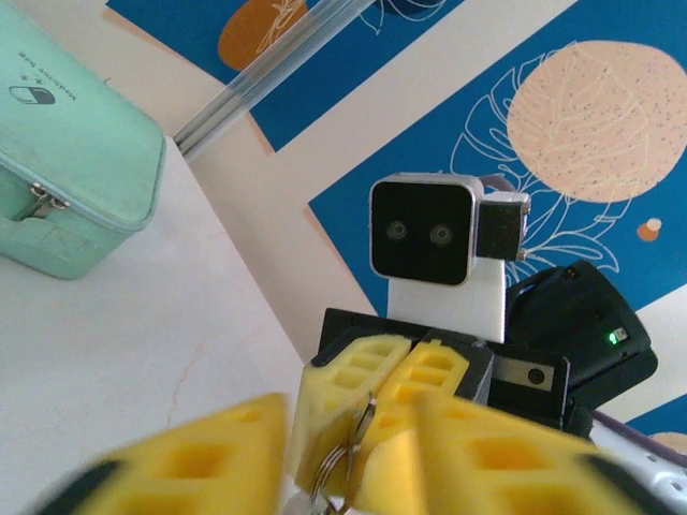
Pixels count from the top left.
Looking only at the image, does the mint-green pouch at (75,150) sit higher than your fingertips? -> Yes.
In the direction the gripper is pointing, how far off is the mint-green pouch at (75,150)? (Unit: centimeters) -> 29.2 centimeters or so.
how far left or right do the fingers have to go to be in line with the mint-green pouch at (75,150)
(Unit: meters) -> It comes to 0.234 meters to the left.
